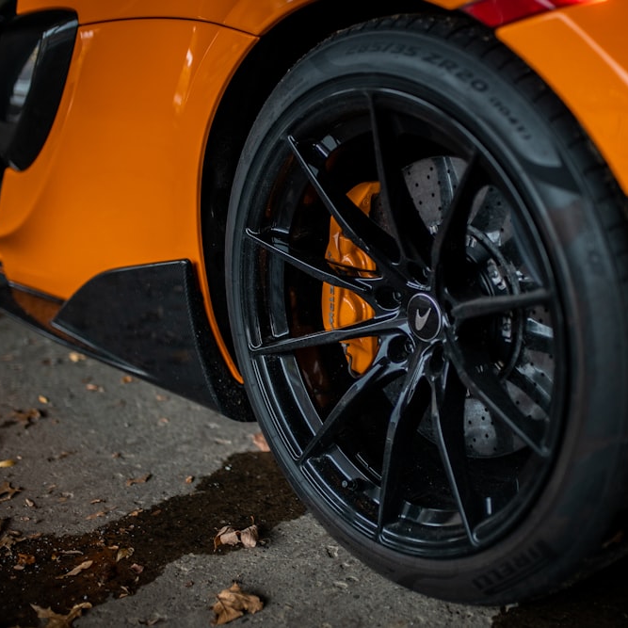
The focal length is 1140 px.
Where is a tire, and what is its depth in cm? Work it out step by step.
Position in the image: (439, 313)
Edge pixels: (368, 25), (514, 600)
Apparent span = sqrt((514 - 368)^2 + (600 - 25)^2) = 593 px
Real span: about 68.2 cm
Depth = focal length * real span / apparent span = 1140 * 68.2 / 593 = 131.1 cm
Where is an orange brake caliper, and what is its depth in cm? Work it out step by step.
Position in the image: (346, 298)
Edge pixels: (351, 189), (351, 370)
Apparent span = 370 - 189 = 181 px
Real span: about 23.3 cm
Depth = focal length * real span / apparent span = 1140 * 23.3 / 181 = 146.8 cm
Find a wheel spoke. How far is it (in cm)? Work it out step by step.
Position in the image: (456, 446)
Edge pixels: (446, 363), (473, 544)
Apparent span = sqrt((473 - 446)^2 + (544 - 363)^2) = 183 px
Real span: about 20.7 cm
Depth = focal length * real span / apparent span = 1140 * 20.7 / 183 = 129.0 cm
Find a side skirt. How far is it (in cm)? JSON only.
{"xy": [138, 330], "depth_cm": 163.0}
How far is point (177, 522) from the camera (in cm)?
154.8
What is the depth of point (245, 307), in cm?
146.9
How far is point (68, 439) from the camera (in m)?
1.81
